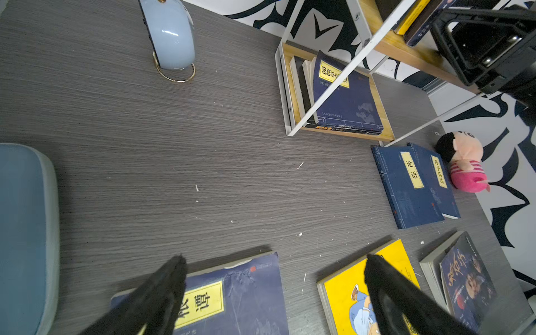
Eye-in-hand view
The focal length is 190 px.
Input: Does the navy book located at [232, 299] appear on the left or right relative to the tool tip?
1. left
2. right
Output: 1. left
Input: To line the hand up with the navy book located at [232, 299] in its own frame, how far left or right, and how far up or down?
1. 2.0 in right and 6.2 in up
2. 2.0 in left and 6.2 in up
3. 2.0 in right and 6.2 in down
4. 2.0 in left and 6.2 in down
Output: 4. 2.0 in left and 6.2 in down
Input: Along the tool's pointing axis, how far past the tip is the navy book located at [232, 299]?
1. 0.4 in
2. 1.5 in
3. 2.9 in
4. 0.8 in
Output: 3. 2.9 in
